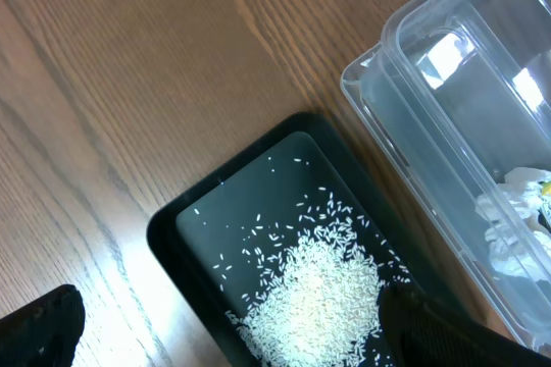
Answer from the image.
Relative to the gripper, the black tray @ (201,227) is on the left.
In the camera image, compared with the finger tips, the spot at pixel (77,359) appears lower.
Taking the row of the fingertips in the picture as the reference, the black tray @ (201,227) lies above it.
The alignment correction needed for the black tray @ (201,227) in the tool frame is 0.025 m left and 0.109 m down.
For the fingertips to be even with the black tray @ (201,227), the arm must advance 0.202 m.
